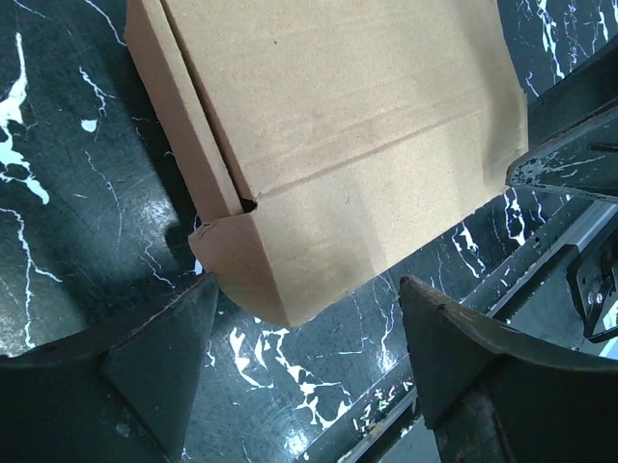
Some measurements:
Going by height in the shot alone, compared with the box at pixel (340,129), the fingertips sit lower.
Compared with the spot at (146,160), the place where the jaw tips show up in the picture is lower.
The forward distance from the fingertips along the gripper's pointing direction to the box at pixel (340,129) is 45 millimetres.
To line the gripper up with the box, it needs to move 13 millimetres to the right.
